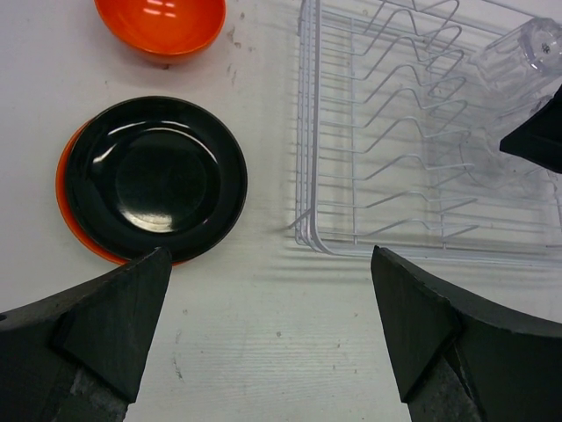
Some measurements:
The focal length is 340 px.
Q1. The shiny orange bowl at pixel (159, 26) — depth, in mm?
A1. 334 mm

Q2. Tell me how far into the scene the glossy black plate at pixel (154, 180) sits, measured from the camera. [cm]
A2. 30.5 cm

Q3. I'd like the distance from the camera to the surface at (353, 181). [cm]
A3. 38.6 cm

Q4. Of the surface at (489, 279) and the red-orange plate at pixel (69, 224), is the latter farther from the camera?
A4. nope

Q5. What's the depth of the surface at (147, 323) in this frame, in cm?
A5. 12.4 cm

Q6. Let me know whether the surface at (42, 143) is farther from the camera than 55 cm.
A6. nope

